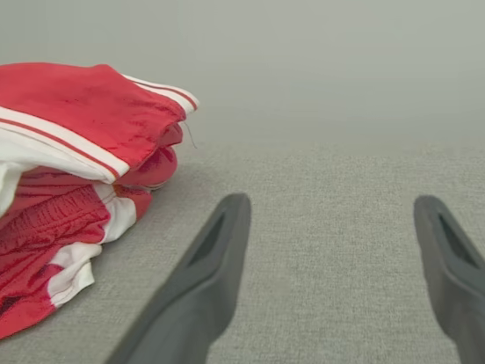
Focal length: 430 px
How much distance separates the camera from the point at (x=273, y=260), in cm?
27.9

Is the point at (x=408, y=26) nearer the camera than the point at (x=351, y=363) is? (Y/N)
N

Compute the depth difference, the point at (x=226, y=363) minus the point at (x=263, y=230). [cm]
-8.6

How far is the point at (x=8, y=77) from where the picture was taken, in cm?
32.1

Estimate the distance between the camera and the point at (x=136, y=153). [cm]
30.6

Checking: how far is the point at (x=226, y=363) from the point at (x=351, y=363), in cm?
6.3

